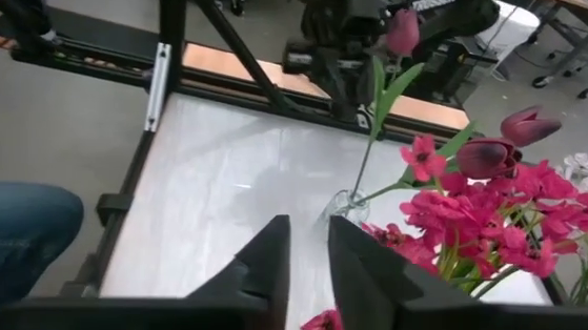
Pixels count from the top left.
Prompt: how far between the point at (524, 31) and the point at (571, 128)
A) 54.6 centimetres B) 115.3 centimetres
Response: B

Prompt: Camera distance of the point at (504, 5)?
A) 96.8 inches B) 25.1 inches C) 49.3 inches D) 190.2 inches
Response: A

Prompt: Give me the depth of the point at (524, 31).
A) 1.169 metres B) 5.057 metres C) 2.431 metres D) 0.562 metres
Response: C

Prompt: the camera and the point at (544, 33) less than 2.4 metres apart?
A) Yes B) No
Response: B

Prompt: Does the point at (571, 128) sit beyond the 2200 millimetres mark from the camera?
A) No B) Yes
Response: B

